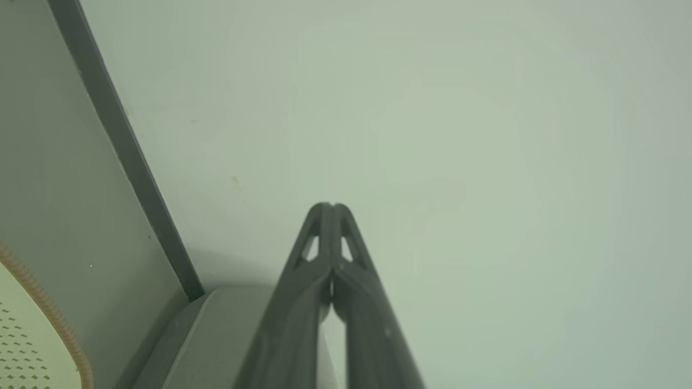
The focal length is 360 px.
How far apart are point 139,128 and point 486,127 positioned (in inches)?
21.73

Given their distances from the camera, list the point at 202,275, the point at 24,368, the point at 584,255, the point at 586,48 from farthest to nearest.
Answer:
1. the point at 202,275
2. the point at 584,255
3. the point at 586,48
4. the point at 24,368

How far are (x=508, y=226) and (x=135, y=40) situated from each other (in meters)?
0.64

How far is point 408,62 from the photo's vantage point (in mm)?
500

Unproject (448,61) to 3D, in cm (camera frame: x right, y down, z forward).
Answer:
(13.6, -17.6, 48.8)

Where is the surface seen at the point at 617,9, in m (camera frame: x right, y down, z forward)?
(0.327, -0.223, 0.441)

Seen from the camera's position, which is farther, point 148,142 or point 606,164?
point 148,142

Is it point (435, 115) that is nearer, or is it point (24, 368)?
point (24, 368)

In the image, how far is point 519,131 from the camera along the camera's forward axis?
1.658ft

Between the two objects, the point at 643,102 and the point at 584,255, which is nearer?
the point at 643,102

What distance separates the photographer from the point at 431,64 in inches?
19.48

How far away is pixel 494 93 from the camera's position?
492 millimetres

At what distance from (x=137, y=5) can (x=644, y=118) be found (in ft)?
2.35

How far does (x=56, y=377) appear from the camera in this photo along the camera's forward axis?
35.9 cm

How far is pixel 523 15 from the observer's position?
0.45m

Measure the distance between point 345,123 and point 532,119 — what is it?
0.26 metres

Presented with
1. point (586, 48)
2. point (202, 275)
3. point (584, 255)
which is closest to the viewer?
point (586, 48)

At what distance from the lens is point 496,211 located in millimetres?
569

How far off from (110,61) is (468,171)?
57.4 centimetres

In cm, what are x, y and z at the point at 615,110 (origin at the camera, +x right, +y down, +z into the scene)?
(35.4, -11.1, 48.5)

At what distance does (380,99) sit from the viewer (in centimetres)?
52.6

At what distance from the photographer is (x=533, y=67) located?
46.9 cm

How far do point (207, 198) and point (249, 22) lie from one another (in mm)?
317
